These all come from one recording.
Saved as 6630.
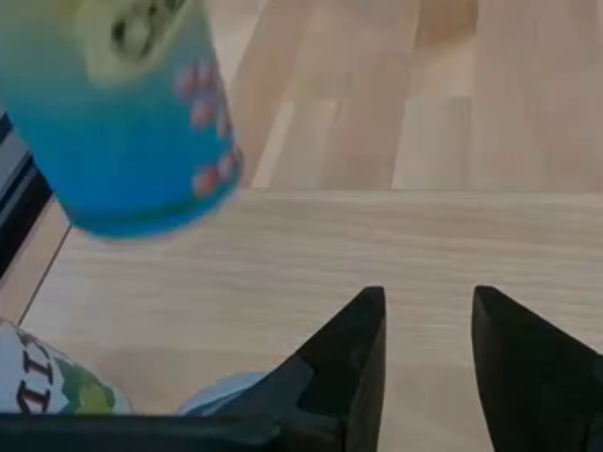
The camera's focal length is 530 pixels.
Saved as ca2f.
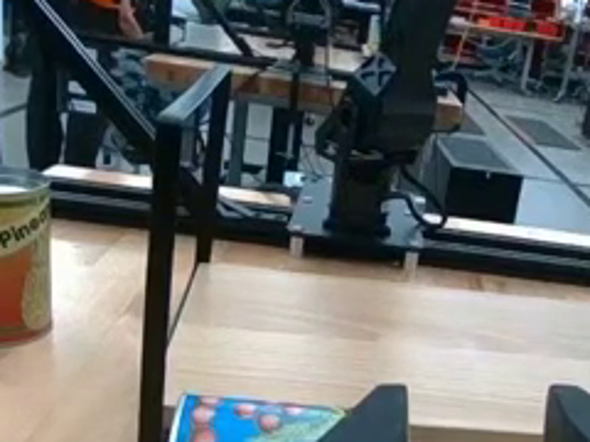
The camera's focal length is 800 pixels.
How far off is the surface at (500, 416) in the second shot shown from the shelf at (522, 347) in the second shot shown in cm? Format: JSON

{"estimate_cm": 9.6}

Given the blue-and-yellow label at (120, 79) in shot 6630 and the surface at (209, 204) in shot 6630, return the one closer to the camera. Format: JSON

{"estimate": "blue-and-yellow label at (120, 79) in shot 6630"}

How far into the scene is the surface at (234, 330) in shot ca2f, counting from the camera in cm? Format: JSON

{"estimate_cm": 47.0}

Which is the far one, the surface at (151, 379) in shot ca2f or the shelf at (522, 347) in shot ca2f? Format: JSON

{"estimate": "shelf at (522, 347) in shot ca2f"}

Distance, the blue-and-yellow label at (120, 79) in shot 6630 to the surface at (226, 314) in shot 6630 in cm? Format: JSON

{"estimate_cm": 13.0}

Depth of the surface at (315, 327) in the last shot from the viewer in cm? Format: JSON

{"estimate_cm": 48.4}

